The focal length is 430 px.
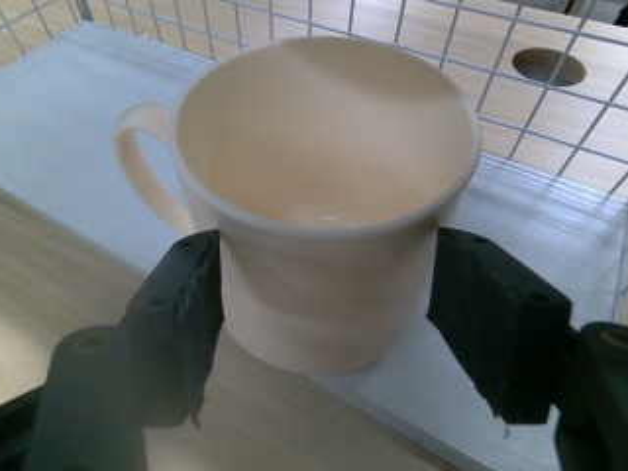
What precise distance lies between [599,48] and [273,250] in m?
0.370

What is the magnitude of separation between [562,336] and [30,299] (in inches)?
8.64

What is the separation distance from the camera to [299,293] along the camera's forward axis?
10.0 centimetres

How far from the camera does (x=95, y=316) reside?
19.4 centimetres

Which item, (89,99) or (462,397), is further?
(89,99)

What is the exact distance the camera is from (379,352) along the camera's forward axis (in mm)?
163

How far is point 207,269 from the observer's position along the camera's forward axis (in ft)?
0.272

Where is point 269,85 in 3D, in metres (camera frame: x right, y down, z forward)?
(-0.017, -0.057, 0.160)

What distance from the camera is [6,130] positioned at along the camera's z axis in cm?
24.9

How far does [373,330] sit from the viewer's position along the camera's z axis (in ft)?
0.441

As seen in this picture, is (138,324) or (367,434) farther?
(367,434)

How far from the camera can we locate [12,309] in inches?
7.68

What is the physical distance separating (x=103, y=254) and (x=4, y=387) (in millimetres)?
73

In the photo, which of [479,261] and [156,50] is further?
[156,50]

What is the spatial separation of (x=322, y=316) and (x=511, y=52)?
0.314 meters

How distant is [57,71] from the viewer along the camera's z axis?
0.289 metres

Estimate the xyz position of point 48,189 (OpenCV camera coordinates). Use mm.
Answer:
(-143, -25, 220)
